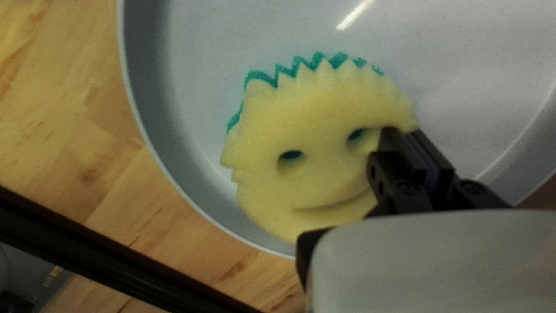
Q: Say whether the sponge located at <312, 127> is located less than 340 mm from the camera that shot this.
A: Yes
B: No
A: A
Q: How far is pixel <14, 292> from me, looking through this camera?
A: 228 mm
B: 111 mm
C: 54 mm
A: A
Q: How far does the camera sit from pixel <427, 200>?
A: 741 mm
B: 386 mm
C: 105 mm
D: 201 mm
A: C
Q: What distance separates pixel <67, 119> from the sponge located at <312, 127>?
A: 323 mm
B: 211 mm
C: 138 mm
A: C
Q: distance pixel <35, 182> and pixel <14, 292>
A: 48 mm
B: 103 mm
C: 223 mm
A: B
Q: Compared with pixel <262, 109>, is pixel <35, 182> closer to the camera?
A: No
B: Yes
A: A
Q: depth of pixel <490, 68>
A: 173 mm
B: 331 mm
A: A
